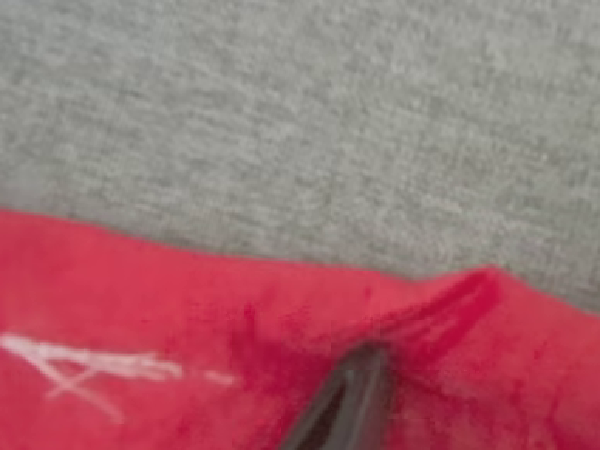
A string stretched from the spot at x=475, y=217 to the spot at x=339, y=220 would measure two centimetres.
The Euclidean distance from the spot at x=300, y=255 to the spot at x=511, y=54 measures four centimetres.
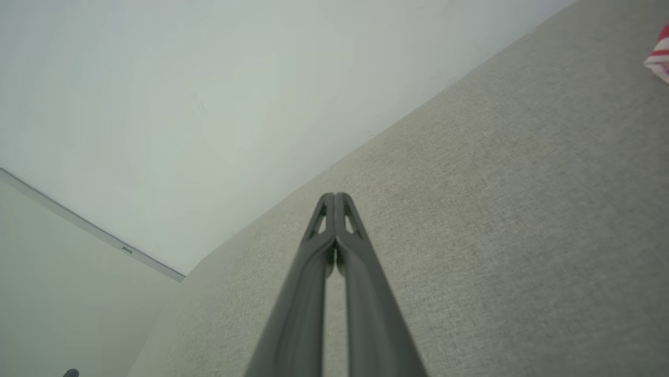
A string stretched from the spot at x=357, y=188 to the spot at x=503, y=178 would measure seventeen centimetres.
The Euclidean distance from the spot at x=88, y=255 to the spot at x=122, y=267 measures twelve centimetres.
